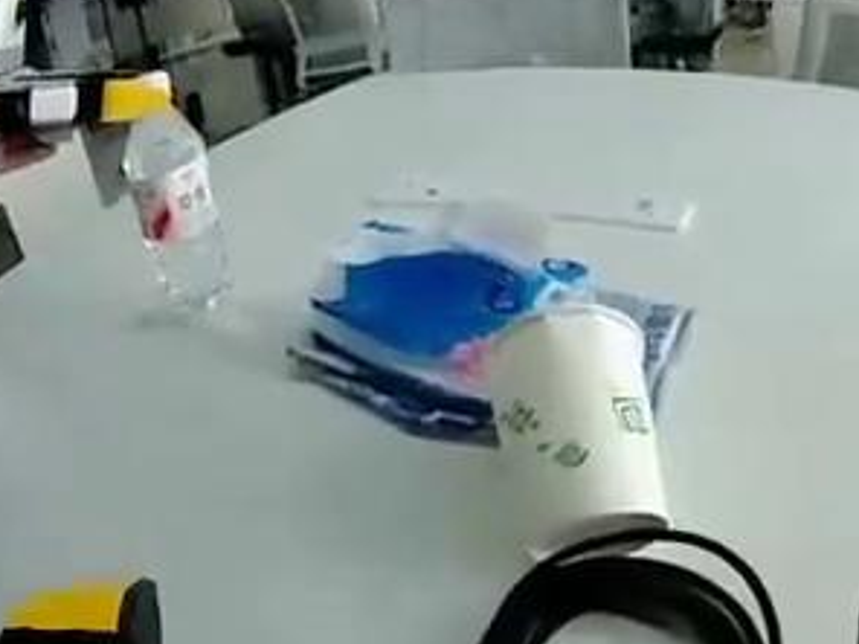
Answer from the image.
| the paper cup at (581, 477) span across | 5.6cm |
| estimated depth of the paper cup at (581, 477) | 20.0cm |
